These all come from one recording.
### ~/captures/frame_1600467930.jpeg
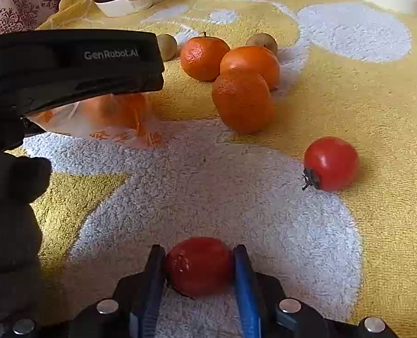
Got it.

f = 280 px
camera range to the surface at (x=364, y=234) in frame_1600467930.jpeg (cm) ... 12.1
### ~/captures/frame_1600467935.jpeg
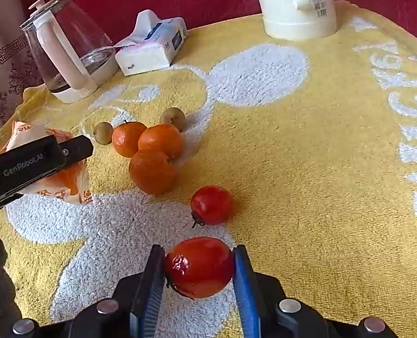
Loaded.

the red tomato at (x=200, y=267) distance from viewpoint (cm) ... 11.0
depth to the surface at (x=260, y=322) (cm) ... 7.1
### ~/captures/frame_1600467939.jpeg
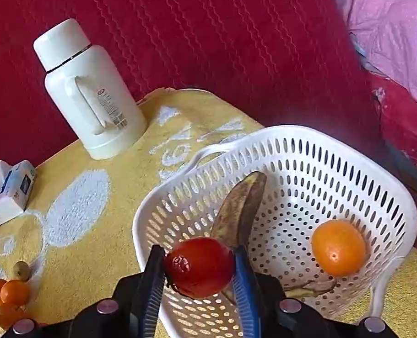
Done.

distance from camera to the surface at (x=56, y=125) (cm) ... 80.6
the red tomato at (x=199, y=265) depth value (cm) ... 11.3
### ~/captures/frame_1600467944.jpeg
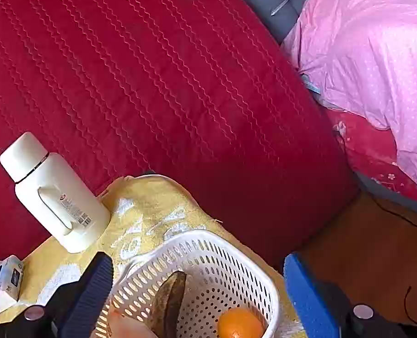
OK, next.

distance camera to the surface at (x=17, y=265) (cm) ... 51.9
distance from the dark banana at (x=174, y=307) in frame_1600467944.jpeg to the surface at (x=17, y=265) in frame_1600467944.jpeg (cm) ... 49.9
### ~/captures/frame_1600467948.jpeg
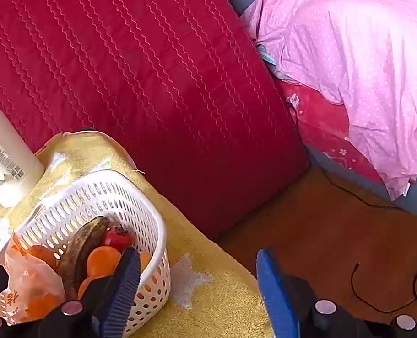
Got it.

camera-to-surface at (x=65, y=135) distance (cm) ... 57.5
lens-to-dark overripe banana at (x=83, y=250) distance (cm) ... 23.8
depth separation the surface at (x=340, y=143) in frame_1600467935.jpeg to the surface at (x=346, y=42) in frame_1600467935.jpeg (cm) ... 11.8
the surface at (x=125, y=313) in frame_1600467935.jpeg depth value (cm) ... 7.5
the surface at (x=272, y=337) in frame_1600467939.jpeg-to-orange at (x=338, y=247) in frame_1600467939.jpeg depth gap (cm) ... 10.4
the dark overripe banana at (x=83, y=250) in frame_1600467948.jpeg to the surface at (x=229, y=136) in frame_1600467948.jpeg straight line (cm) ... 85.7
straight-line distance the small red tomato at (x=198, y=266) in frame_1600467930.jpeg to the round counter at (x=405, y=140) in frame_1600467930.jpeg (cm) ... 14.9
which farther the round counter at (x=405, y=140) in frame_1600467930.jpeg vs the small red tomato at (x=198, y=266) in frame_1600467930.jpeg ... round counter
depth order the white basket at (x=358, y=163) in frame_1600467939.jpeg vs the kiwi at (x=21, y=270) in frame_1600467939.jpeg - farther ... kiwi
